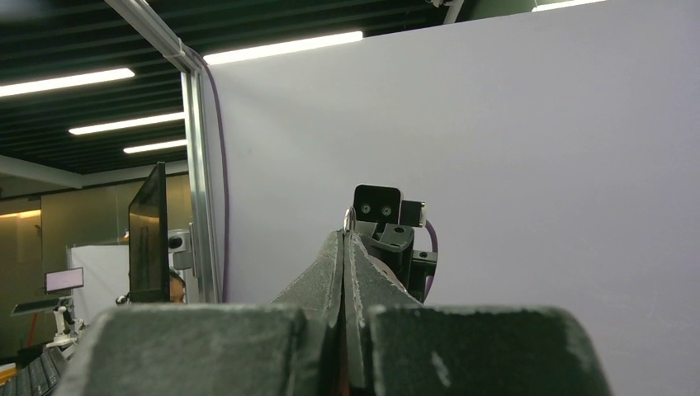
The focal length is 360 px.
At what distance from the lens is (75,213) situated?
4602mm

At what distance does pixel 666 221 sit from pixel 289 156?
69.1cm

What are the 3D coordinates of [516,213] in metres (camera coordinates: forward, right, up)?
(0.642, 0.304, -0.026)

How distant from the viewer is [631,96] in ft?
2.142

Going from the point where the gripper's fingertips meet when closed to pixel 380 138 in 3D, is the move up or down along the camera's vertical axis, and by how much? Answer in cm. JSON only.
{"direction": "up", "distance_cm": 13.2}

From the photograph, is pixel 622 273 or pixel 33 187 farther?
pixel 33 187

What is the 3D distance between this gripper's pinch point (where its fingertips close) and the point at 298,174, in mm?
541

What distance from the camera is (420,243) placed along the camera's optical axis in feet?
2.002

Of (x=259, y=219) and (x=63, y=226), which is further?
(x=63, y=226)

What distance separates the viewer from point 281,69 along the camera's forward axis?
2.321 ft

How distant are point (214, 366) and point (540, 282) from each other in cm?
70.4

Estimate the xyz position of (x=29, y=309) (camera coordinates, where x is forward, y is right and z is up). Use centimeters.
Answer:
(354.7, -321.3, -111.9)

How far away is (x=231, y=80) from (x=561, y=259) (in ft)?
2.332

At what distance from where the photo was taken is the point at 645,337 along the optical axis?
60.5cm

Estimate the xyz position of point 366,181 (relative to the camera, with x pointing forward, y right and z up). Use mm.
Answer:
(668, 33, 31)

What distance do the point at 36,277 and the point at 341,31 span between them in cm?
486.7

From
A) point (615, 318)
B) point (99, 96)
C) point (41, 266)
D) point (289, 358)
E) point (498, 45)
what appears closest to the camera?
point (289, 358)

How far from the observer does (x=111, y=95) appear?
328.7 centimetres

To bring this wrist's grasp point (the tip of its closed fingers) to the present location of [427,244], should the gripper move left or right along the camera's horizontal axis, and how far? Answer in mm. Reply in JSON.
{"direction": "right", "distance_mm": 138}

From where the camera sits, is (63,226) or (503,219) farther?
(63,226)

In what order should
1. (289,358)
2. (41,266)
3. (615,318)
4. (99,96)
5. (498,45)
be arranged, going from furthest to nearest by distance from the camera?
1. (41,266)
2. (99,96)
3. (498,45)
4. (615,318)
5. (289,358)

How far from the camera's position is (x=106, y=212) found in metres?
4.585

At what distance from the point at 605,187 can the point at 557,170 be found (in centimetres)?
8.9

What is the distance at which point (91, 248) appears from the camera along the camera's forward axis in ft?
13.583

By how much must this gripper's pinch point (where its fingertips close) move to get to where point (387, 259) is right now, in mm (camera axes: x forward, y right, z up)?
(76, 27, -21)

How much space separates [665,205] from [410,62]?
1.729 ft

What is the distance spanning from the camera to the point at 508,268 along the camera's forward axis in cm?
63.2
